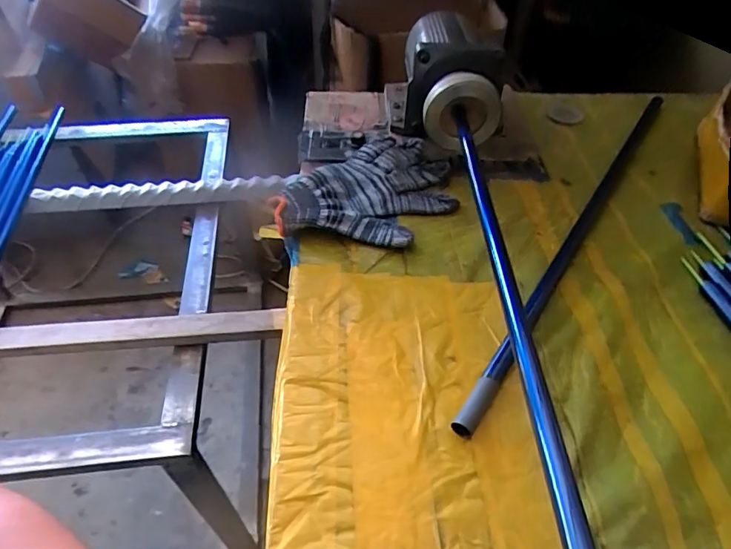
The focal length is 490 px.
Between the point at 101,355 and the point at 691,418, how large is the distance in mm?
1139

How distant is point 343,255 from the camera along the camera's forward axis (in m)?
0.441

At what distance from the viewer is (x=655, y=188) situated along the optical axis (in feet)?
1.662

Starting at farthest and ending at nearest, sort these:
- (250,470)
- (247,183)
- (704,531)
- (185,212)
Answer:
(185,212), (250,470), (247,183), (704,531)

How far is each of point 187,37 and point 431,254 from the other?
1215 mm

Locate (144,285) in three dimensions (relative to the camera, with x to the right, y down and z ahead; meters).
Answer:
(-0.596, 0.029, 1.331)

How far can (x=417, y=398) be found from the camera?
353 mm

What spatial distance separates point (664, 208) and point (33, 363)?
4.085 feet

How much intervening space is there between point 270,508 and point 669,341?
0.325 meters

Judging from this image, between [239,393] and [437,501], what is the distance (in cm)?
89.1

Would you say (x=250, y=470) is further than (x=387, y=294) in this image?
Yes

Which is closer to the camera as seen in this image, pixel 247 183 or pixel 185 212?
pixel 247 183

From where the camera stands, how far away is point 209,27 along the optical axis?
1.082 meters

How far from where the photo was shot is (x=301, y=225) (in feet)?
1.461

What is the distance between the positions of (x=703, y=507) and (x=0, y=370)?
131.4cm

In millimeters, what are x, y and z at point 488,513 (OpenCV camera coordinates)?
(76, 148, 306)

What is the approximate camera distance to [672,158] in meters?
0.534

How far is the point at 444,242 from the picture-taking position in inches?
18.09

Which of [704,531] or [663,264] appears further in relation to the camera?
[663,264]

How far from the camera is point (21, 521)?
0.787 ft

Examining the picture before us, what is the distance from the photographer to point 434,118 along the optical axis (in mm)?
476

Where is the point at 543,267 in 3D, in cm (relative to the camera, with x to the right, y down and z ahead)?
(15.8, -0.6, 43.9)

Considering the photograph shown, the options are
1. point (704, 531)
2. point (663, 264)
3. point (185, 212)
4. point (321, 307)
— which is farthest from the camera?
point (185, 212)
